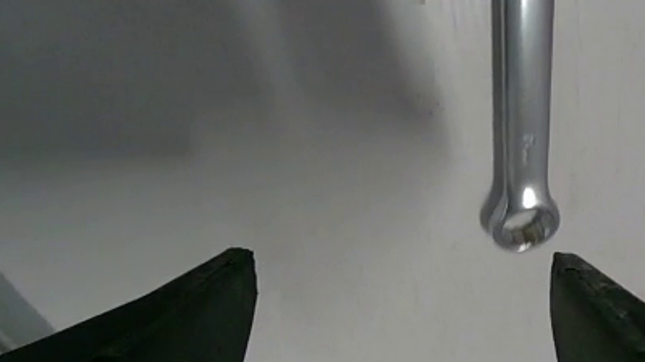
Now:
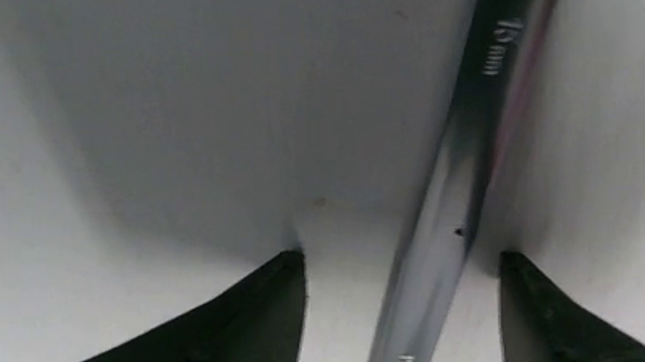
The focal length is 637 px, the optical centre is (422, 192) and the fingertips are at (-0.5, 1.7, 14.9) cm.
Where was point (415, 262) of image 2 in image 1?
[513, 24]
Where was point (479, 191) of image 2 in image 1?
out of view
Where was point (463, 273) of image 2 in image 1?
[554, 23]
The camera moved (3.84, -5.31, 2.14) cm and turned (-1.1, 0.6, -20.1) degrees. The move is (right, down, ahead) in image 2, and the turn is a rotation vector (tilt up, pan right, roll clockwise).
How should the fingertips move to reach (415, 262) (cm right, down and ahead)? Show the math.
In image 1: (513, 24)
Lens distortion: small
With the camera's turn undone = (513, 24) rotated by (1.1, -0.6, 20.1) degrees = (561, 52)
Disparity in y = 52 − 262 = -210 px
Pixels from centre = 52 − 192 = -140 px
Depth = (focal length × move down − pixels from centre × move ahead) ÷ disparity = (637 × (-5.31) − (-140) × 2.14) ÷ (-210) = (-3382.47 − (-299.6)) ÷ (-210) = -3082.87 ÷ (-210) = 14.7 cm
Right of the camera = (x − centre x) × depth ÷ focal length = (415 − 422) × 14.7 ÷ 637 = -0.2 cm
Down from the camera = (y − centre y) × depth ÷ focal length = (262 − 192) × 14.7 ÷ 637 = 1.6 cm
From the fingertips = (right, down, depth) − fingertips = (-0.2, 1.6, 14.7) − (-0.5, 1.7, 14.9) = (0.3, -0.1, -0.2) cm
Between the fingers? yes
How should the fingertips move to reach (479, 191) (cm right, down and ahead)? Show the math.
In image 1: out of view, so can't triangulate
Depth by eye ≈ 13.1 cm
Right of the camera = (x − centre x) × depth ÷ focal length = (479 − 422) × 13.1 ÷ 637 = 1.2 cm
Down from the camera = (y − centre y) × depth ÷ focal length = (191 − 192) × 13.1 ÷ 637 = 0.0 cm
From the fingertips = (right, down, depth) − fingertips = (1.2, 0.0, 13.1) − (-0.5, 1.7, 14.9) = (1.7, -1.7, -1.8) cm
Between the fingers? no
